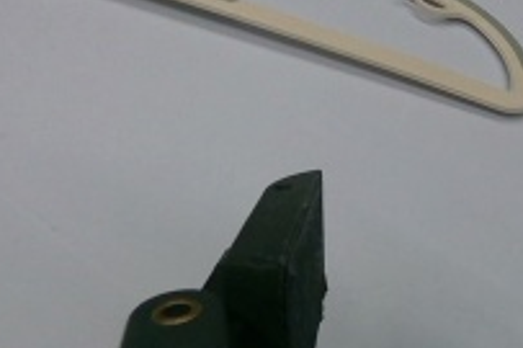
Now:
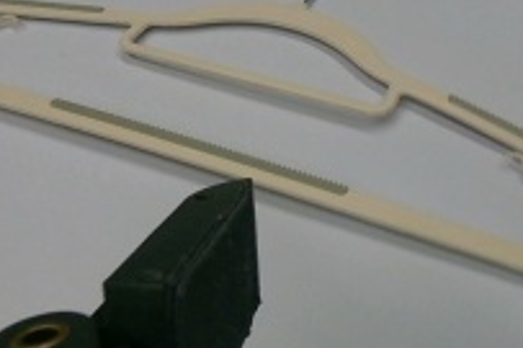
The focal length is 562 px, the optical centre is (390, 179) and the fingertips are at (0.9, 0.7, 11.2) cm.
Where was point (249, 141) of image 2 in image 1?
out of view
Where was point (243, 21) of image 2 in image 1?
out of view
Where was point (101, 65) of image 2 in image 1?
out of view
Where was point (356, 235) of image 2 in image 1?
[245, 40]
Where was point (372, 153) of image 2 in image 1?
out of view
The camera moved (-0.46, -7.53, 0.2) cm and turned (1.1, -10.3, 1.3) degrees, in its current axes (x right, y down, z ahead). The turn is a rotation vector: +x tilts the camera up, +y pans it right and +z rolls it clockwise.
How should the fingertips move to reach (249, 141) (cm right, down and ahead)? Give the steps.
Match in image 1: out of view, so can't triangulate
Estimated depth ~ 26.7 cm
Right of the camera = (x - centre x) * depth / focal length = (249 - 390) * 26.7 / 562 = -6.7 cm
Down from the camera = (y - centre y) * depth / focal length = (141 - 179) * 26.7 / 562 = -1.8 cm
Offset = (right, down, depth) - fingertips = (-6.7, -1.8, 26.7) - (0.9, 0.7, 11.2) = (-7.6, -2.5, 15.5) cm
Between the fingers? no
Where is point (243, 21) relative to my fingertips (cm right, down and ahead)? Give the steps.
Match in image 1: out of view, so can't triangulate
Estimated depth ~ 32.7 cm
Right of the camera = (x - centre x) * depth / focal length = (243 - 390) * 32.7 / 562 = -8.6 cm
Down from the camera = (y - centre y) * depth / focal length = (21 - 179) * 32.7 / 562 = -9.2 cm
Offset = (right, down, depth) - fingertips = (-8.6, -9.2, 32.7) - (0.9, 0.7, 11.2) = (-9.5, -9.9, 21.5) cm
Between the fingers? no
